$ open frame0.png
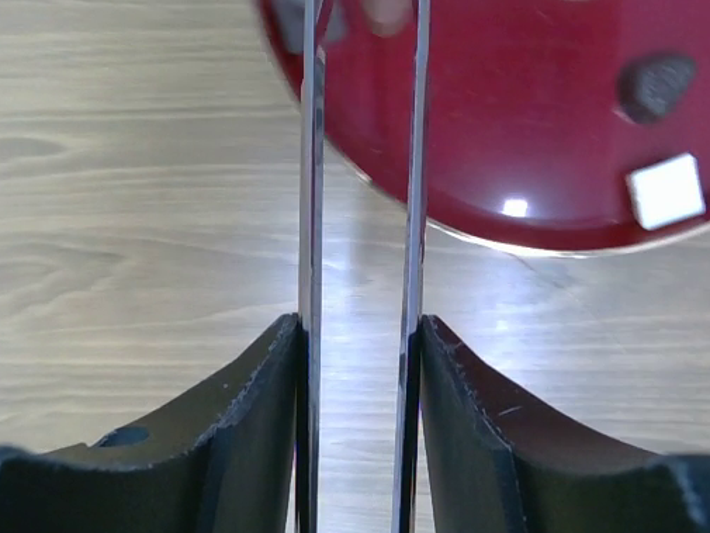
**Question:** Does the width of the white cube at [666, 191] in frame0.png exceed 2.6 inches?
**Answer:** no

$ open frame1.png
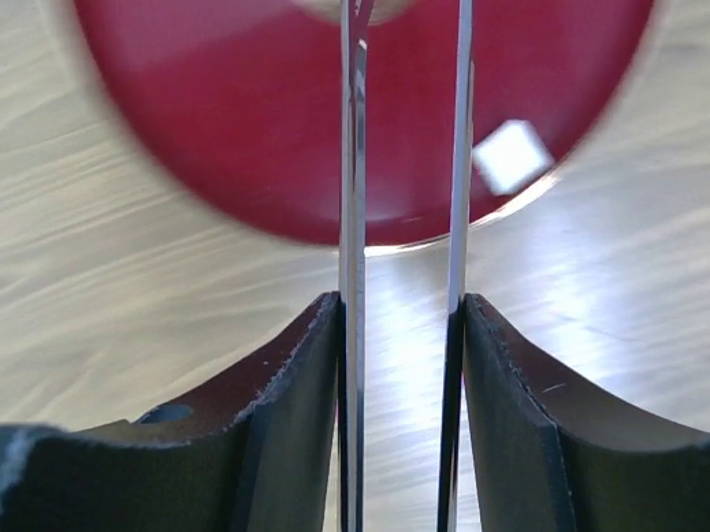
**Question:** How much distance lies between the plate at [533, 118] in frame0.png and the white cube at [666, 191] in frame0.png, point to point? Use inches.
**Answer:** The straight-line distance between the plate at [533, 118] in frame0.png and the white cube at [666, 191] in frame0.png is 2.8 inches.

